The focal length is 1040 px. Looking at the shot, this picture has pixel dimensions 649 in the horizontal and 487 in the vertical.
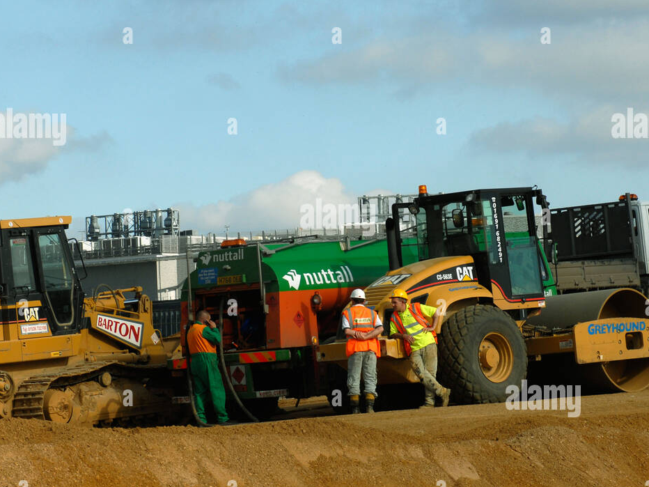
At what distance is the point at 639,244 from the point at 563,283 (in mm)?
2428

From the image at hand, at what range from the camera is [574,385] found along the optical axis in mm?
16234

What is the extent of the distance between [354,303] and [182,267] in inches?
887

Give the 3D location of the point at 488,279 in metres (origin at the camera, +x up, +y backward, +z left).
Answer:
(-0.52, -15.28, -2.41)

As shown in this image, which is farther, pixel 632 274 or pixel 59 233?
pixel 632 274

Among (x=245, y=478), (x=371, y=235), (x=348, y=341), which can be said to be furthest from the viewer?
(x=371, y=235)

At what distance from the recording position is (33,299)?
610 inches

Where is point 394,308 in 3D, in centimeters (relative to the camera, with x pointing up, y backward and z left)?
(-88, -1414, -95)

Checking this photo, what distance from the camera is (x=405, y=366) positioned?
14.3 meters

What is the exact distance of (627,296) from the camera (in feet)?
54.7

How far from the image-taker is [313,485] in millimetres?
9277

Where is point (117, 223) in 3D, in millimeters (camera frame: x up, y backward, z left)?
(872, -46753, 9276)

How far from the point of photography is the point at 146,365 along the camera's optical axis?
1649cm

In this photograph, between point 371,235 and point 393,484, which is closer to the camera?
point 393,484

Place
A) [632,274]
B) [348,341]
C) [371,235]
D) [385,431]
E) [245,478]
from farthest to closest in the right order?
[632,274] > [371,235] > [348,341] > [385,431] > [245,478]

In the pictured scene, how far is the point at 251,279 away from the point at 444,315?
2.95 meters

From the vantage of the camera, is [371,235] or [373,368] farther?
[371,235]

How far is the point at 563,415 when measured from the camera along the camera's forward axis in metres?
12.7

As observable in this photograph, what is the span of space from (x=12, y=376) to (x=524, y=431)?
773 centimetres

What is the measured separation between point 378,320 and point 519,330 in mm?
2377

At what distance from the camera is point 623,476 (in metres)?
10.2

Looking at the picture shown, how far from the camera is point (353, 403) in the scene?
566 inches

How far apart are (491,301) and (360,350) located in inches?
96.1
